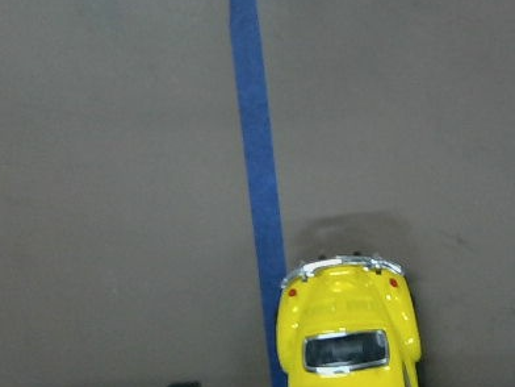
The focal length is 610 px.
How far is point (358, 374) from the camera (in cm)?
18.1
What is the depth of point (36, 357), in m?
0.228
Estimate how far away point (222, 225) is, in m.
0.215
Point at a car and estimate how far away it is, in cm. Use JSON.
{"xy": [346, 327], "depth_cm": 18.5}
